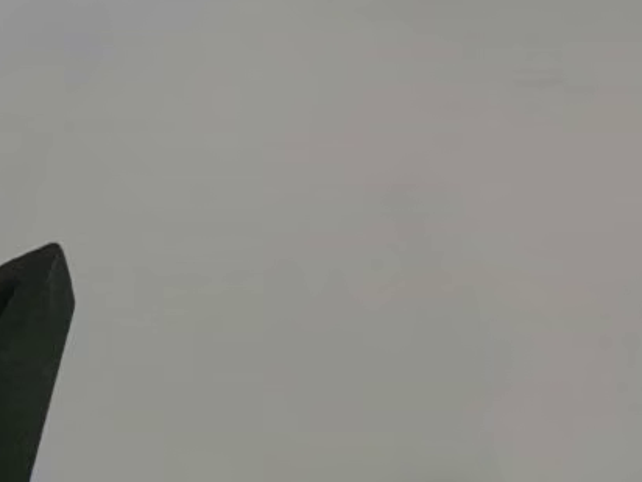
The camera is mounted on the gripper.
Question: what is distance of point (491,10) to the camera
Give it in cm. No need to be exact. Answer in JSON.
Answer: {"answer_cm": 34}

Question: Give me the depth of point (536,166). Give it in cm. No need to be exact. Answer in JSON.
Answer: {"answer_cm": 28}

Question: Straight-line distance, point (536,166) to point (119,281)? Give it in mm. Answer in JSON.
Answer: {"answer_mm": 117}

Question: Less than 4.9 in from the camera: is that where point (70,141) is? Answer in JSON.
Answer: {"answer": false}

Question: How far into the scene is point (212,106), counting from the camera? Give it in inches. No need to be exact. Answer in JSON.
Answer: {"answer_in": 12}

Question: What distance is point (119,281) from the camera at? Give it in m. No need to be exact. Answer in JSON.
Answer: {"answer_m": 0.26}

